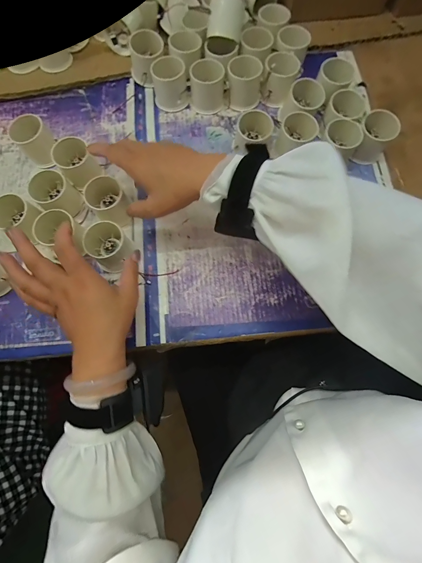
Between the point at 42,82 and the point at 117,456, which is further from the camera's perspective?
the point at 42,82

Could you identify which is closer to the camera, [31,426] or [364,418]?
[364,418]

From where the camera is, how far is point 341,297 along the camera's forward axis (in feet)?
0.77

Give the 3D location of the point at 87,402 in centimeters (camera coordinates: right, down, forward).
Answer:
(-11.9, 11.7, 25.7)

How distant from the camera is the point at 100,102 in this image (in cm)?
43.6

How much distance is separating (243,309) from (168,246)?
138 mm

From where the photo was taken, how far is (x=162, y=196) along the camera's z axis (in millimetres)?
272

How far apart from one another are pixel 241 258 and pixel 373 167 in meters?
0.26

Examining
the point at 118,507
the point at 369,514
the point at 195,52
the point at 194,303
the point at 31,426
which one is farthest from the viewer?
the point at 31,426

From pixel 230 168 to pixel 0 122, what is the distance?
44.5 centimetres

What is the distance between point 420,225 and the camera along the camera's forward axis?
0.684 feet

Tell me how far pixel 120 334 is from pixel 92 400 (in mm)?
67

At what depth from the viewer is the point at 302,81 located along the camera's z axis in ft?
1.30

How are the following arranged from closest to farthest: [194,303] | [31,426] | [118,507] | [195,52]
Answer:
[118,507]
[194,303]
[195,52]
[31,426]

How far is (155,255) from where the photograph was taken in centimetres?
37.6

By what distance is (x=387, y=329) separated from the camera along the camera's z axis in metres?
0.25

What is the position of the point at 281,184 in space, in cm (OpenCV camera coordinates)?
(6.1, -8.5, 23.0)

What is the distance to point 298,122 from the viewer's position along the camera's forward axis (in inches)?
15.55

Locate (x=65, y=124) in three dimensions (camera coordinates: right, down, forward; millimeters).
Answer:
(-242, -259, 432)

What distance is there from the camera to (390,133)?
1.245 feet

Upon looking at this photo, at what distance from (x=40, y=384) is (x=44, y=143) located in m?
0.42

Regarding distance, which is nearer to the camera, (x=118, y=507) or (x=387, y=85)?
(x=118, y=507)

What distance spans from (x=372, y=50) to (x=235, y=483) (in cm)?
68.4
